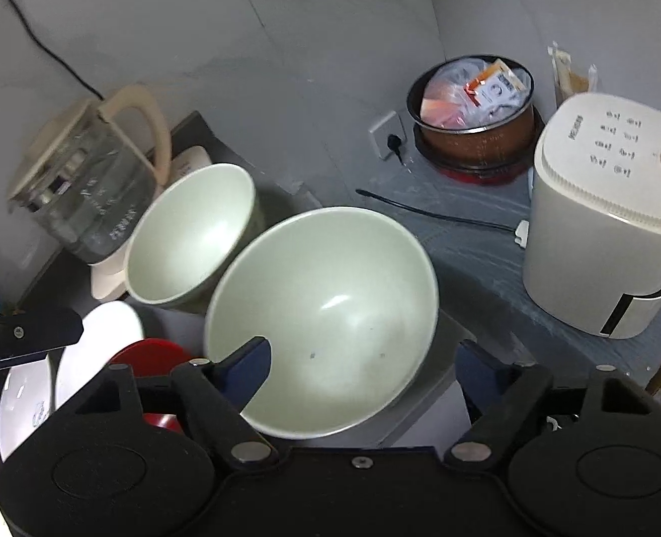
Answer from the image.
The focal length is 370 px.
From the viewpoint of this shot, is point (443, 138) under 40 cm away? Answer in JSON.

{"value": false}

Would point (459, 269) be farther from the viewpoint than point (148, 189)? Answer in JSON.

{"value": true}

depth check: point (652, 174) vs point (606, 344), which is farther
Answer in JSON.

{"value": "point (606, 344)"}

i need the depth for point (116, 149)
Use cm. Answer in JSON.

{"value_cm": 34.0}

